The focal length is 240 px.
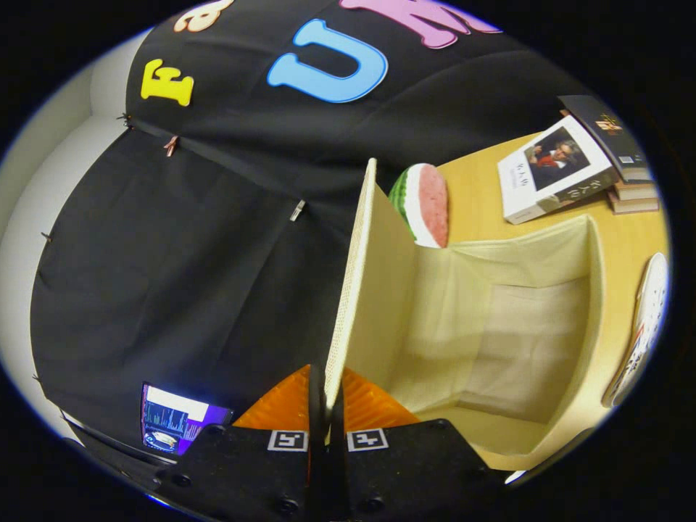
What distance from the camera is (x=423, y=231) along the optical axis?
1.654ft

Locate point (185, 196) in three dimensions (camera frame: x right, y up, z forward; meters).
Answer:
(-0.726, 0.346, 0.858)

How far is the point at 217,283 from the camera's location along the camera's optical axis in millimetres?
873

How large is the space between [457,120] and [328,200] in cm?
72.4

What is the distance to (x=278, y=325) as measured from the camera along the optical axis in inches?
38.08

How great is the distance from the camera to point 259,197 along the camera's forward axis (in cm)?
102.6

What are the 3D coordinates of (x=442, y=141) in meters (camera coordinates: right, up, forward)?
(0.309, 0.438, 0.626)

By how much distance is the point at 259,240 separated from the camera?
997mm

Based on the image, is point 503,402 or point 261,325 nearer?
point 503,402

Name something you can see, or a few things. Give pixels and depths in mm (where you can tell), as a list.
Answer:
- lit screen (175, 420): 439 mm
- box (590, 304)
- white shoe (644, 327)
- table (481, 182): 513 mm
- watermelon slice toy (426, 205): 511 mm

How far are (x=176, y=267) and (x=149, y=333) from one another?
346 millimetres

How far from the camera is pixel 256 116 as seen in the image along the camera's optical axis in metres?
0.695

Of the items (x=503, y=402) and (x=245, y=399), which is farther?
(x=245, y=399)

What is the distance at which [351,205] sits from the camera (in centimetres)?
109.1

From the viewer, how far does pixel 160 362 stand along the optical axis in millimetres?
668

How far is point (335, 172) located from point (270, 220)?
0.385 meters

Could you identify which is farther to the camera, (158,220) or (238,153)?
(238,153)

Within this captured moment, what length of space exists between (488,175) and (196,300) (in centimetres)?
111.6
